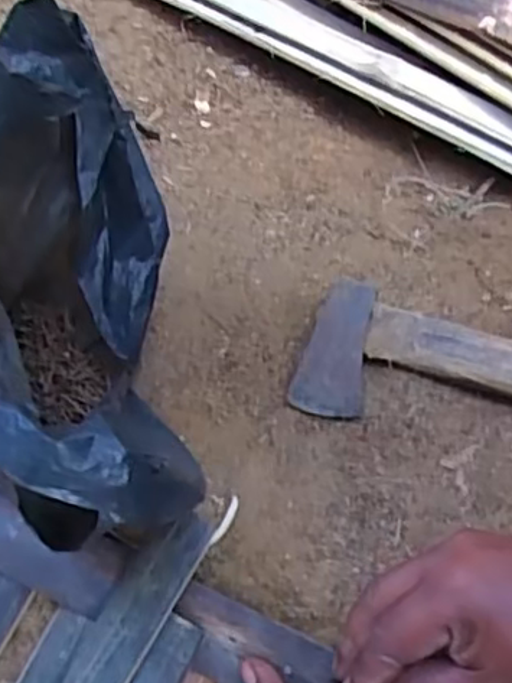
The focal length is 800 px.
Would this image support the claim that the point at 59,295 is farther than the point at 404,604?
Yes

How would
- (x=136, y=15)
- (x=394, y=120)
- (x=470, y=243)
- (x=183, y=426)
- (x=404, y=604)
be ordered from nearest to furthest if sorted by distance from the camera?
(x=404, y=604) → (x=183, y=426) → (x=470, y=243) → (x=394, y=120) → (x=136, y=15)

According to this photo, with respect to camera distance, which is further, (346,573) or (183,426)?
(183,426)

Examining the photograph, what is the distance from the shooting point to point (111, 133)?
0.443 metres

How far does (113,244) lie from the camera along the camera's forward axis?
0.483 metres

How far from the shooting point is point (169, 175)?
60.8cm

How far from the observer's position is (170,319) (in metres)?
0.536

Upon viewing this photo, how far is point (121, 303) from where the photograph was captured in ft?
1.611

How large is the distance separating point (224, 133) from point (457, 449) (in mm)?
317

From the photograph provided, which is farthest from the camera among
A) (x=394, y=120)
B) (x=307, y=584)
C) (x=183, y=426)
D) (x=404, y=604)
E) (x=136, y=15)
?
(x=136, y=15)

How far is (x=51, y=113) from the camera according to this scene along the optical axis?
0.377 metres

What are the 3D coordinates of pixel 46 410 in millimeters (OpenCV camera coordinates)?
(-128, 42, 488)

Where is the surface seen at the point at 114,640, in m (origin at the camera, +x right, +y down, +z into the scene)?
(-0.071, 0.149, 0.395)

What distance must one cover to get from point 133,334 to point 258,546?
0.489 ft

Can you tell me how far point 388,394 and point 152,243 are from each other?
0.172 meters

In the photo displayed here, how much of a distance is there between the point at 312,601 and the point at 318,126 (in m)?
0.387

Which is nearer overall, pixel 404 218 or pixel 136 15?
pixel 404 218

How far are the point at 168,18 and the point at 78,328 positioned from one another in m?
0.330

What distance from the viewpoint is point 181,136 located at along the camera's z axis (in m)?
0.634

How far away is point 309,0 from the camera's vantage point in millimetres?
709

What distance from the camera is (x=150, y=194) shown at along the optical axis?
0.486m

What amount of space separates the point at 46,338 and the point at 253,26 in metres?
0.339

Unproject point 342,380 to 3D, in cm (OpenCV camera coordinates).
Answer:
(5.4, 2.4, 49.9)
